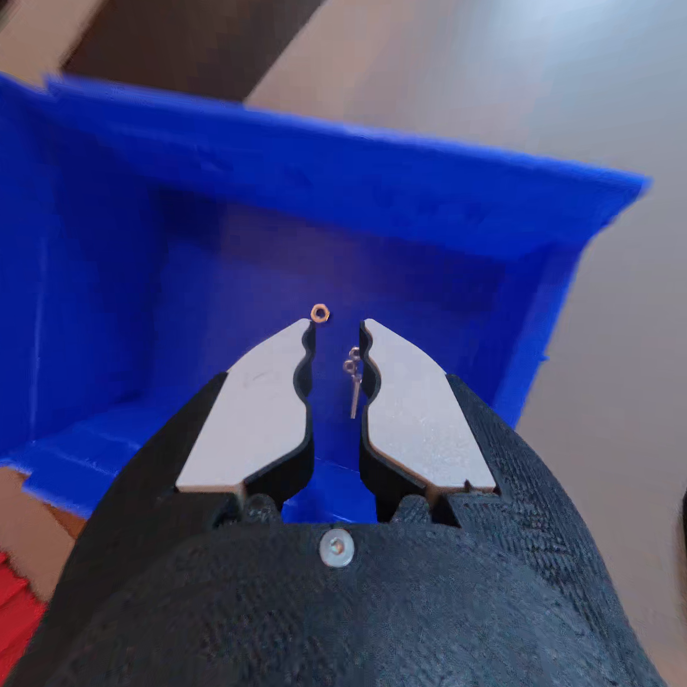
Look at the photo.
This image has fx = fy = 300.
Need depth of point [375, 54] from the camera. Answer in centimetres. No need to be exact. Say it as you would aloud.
Twenty centimetres
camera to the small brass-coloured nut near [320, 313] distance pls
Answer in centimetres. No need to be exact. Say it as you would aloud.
Twenty-three centimetres
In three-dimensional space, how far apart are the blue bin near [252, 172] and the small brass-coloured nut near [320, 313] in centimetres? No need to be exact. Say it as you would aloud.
Ten centimetres
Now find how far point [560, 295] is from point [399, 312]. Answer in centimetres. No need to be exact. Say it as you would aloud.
Nine centimetres
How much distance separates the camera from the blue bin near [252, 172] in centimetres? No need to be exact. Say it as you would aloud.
Seventeen centimetres
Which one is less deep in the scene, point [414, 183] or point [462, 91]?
Point [414, 183]
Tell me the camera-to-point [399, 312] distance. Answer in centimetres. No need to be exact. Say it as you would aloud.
Twenty-two centimetres
